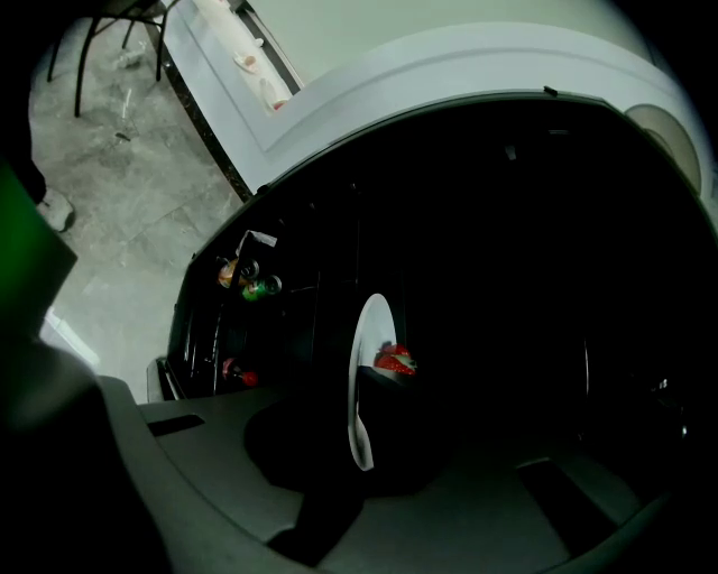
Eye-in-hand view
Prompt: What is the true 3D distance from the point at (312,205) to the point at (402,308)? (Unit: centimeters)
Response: Estimated: 25.9 cm.

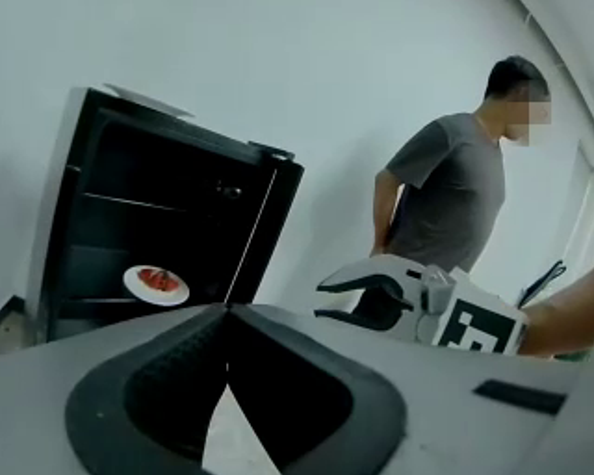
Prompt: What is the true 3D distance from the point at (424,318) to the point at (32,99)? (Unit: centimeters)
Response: Estimated: 113.3 cm.

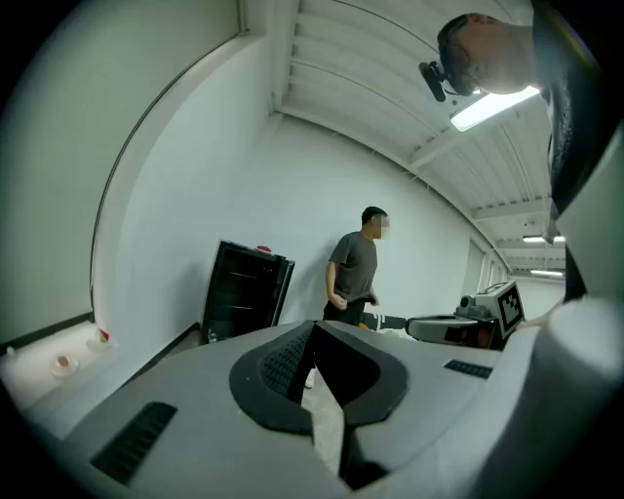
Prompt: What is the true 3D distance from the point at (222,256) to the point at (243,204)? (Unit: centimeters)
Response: Estimated: 94.2 cm.

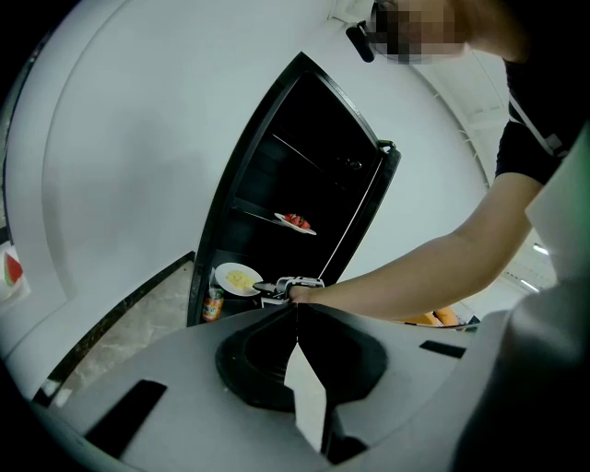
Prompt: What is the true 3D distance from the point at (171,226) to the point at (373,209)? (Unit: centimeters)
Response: Estimated: 93.5 cm.

